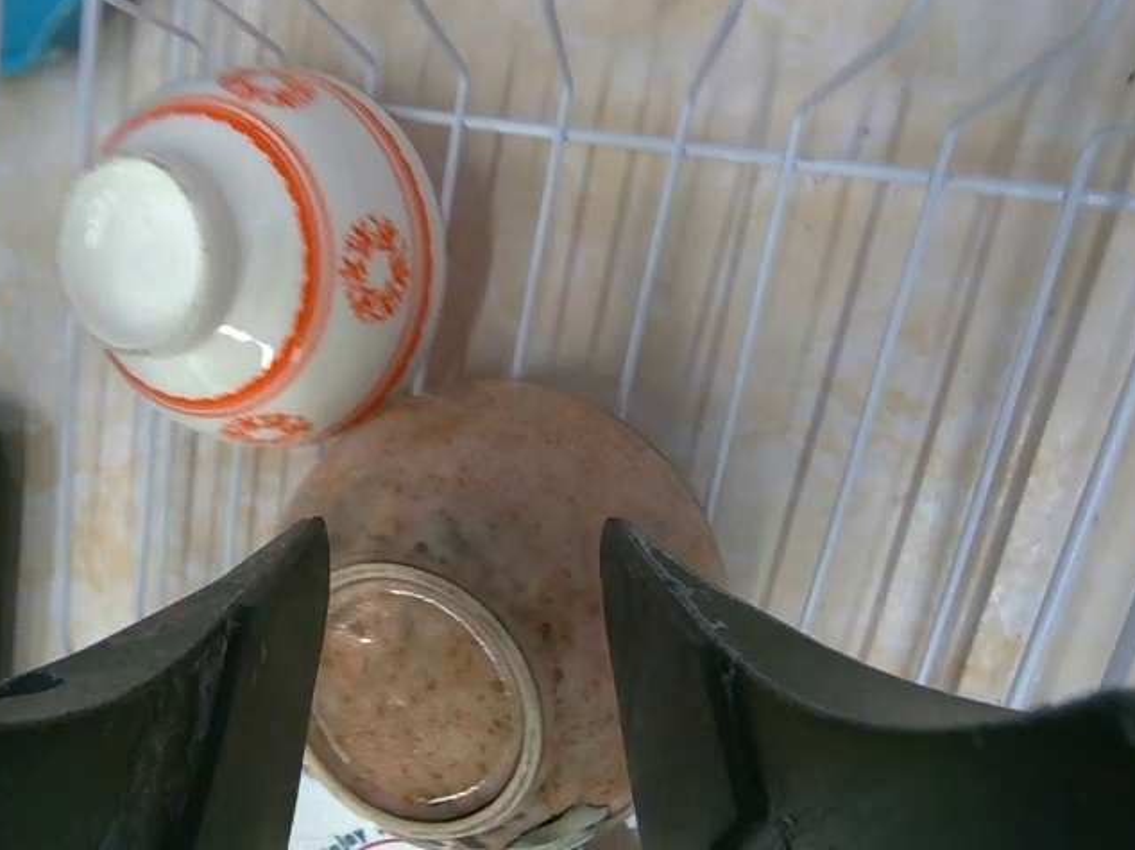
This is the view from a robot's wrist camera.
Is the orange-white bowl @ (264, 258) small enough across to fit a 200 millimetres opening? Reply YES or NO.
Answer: YES.
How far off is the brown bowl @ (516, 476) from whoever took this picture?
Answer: 174 millimetres.
